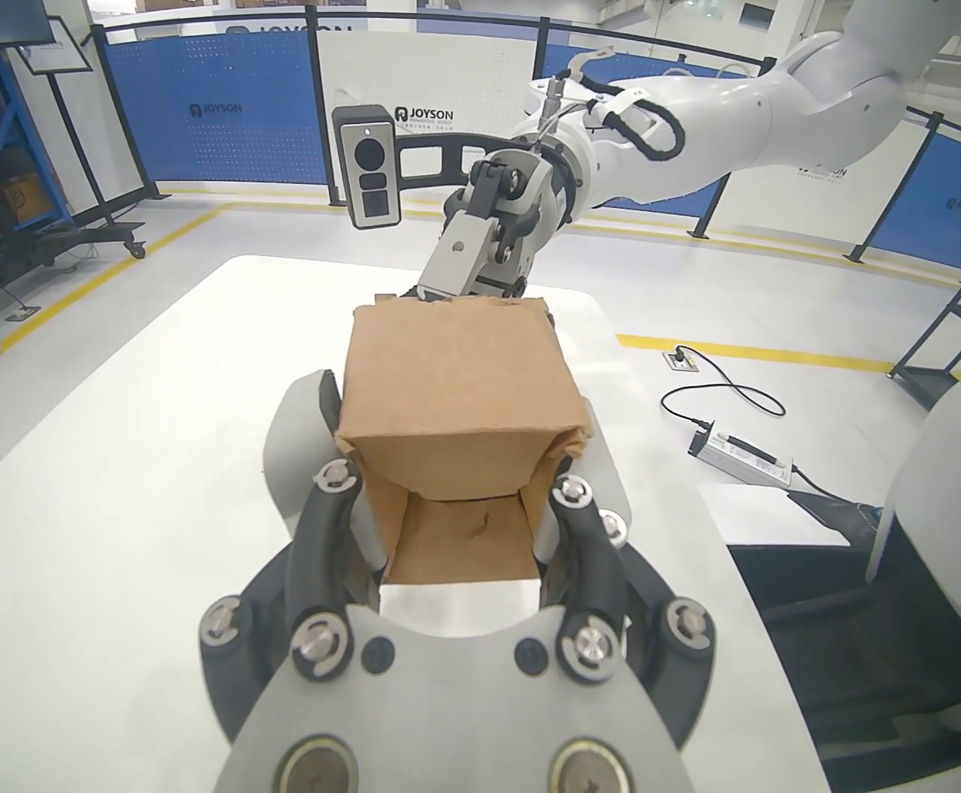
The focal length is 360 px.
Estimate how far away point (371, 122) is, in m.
0.203
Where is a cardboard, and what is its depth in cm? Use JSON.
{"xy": [462, 411], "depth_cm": 10.2}
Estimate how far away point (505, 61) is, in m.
2.133
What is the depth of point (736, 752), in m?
0.178
